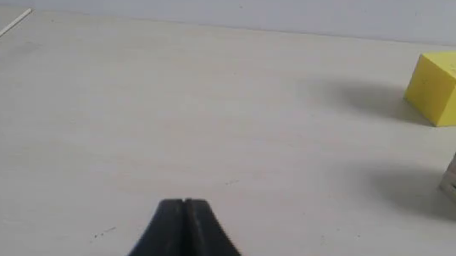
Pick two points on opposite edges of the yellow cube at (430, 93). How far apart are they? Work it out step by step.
Physical size ~ 7.7 cm
Opposite edges: (430, 52), (430, 121)
Apparent size = 121 - 52 = 69 px
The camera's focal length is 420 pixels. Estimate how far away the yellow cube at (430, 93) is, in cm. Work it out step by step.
Depth = focal length * physical size / apparent size = 420 * 7.7 / 69 = 46.9 cm
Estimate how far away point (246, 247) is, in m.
0.324
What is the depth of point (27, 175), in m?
0.384
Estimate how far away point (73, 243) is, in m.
0.324
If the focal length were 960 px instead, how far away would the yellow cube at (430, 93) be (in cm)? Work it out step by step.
Depth = focal length * physical size / apparent size = 960 * 7.7 / 69 = 107.1 cm
